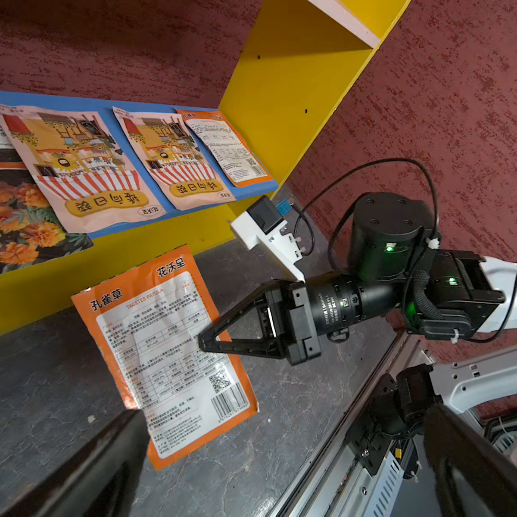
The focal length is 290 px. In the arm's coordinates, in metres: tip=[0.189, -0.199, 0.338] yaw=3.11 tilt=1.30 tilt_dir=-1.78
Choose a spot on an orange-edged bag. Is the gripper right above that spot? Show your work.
Orange-edged bag: at (145, 313)
Going straight down, the gripper lands at: (145, 497)
Error right in the picture ≈ -0.043 m
Error up in the picture ≈ 0.125 m
Picture right, in the arm's axes = (cos(yaw), sin(yaw)) = (cos(3.11), sin(3.11)) = (-1.000, 0.032)
Picture up, in the arm's axes = (-sin(yaw), cos(yaw)) = (-0.032, -1.000)
Move = error right × picture right + error up × picture up = -0.043 × (-1.000, 0.032) + 0.125 × (-0.032, -1.000) = (0.039, -0.126) m
New position = tip + move = (0.189, -0.199) + (0.039, -0.126) = (0.228, -0.325) m
Length of the move = √(0.039² + (-0.126)²) = 0.132 m
Lined up (within 0.02 m)? 0.132 ≥ 0.02, so no
